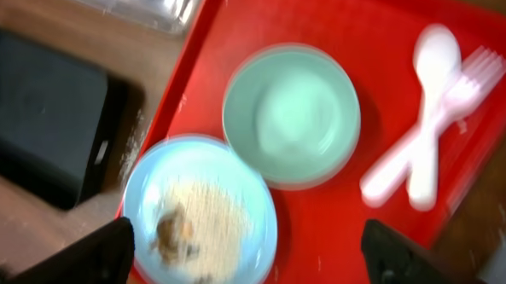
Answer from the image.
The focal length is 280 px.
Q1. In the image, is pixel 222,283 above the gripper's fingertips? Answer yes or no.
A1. No.

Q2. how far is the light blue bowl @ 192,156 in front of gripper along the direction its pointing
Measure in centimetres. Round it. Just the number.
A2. 20

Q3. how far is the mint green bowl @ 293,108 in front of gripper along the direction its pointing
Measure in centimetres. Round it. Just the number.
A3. 20

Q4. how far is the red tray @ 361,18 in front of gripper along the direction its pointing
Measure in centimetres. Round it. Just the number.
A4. 22

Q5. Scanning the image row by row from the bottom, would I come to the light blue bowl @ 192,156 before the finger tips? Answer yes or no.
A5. No.

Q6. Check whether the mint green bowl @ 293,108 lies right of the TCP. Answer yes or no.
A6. Yes.

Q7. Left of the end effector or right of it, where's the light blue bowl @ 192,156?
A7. left

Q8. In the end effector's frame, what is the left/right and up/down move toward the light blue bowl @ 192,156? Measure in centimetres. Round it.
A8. left by 6 / down by 9

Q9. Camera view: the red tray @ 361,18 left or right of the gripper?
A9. right

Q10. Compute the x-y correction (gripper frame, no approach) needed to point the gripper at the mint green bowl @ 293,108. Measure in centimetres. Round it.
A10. right by 5 / down by 3

